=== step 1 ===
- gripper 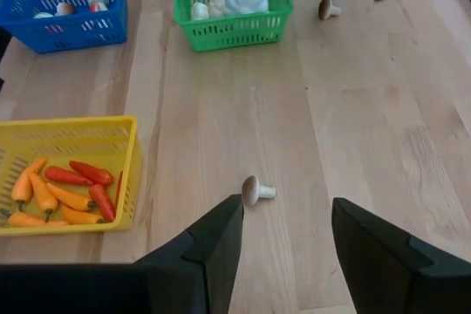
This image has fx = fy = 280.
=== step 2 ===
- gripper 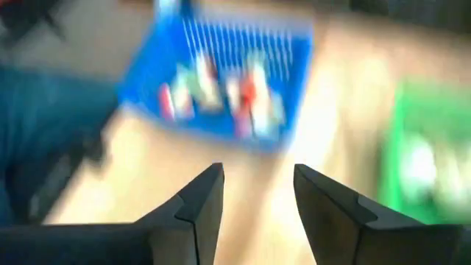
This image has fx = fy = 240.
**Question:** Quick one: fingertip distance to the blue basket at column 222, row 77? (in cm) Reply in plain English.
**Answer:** About 17.7 centimetres.

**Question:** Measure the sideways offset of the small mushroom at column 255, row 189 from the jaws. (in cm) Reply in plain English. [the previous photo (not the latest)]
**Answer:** It comes to 1.8 centimetres left.

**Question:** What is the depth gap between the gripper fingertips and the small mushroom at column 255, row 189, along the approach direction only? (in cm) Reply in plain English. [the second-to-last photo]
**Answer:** Something like 15.9 centimetres.

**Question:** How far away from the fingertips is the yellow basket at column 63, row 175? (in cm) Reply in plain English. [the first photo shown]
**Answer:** Around 29.2 centimetres, I'd say.

